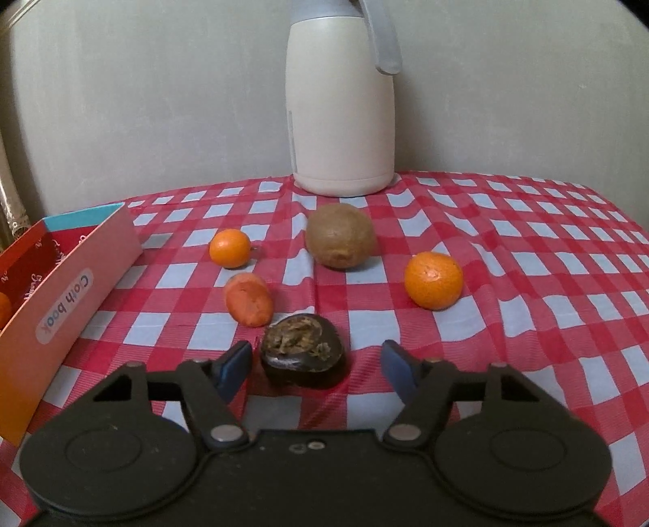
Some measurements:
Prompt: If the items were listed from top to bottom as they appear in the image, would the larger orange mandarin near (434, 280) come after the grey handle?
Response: yes

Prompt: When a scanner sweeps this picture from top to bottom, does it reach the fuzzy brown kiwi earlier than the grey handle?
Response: no

